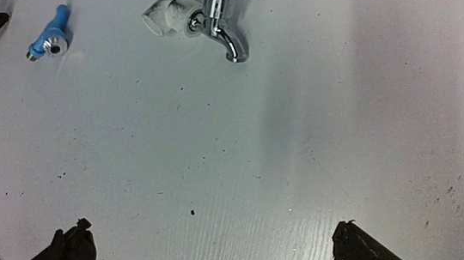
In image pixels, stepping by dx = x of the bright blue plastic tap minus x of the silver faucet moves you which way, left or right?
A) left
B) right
A
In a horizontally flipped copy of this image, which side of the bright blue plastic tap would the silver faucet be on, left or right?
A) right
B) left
B
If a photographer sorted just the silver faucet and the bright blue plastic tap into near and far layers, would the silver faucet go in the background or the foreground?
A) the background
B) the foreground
B
